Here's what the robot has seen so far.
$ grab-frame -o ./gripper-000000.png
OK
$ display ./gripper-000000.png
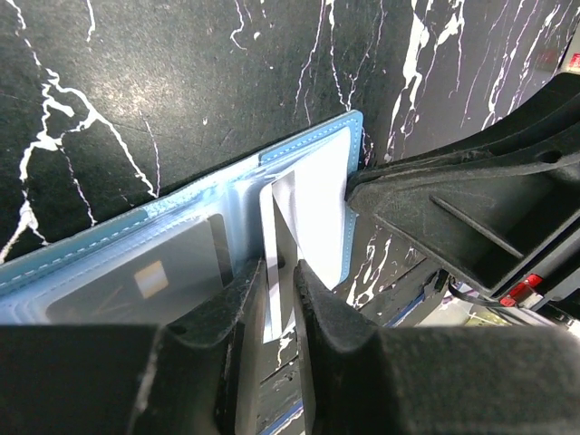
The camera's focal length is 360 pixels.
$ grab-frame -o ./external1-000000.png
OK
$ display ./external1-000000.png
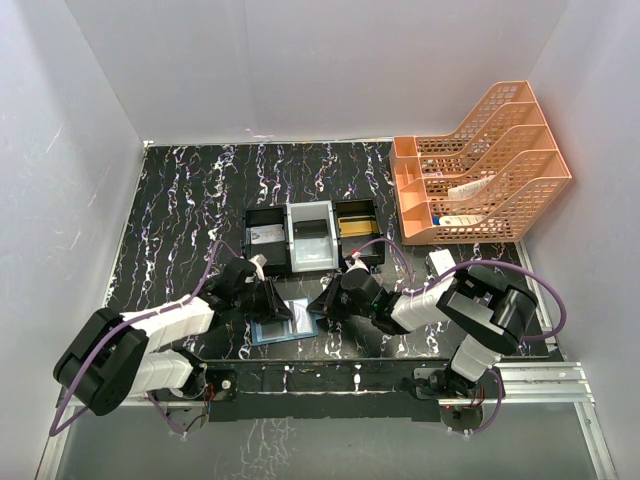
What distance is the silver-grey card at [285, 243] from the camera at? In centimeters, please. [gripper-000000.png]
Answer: 14.6 cm.
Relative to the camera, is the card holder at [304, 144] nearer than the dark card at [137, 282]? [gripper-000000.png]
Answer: No.
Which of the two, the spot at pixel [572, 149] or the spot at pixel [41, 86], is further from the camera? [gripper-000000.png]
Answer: The spot at pixel [572, 149].
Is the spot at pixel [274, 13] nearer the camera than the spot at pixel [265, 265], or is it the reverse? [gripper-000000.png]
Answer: The spot at pixel [274, 13].
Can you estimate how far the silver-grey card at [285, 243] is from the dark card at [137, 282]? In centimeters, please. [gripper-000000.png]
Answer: 6.1 cm.
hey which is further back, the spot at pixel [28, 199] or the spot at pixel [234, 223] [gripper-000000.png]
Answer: The spot at pixel [234, 223].
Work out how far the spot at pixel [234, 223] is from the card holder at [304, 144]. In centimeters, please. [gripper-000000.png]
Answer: 4.1 cm.
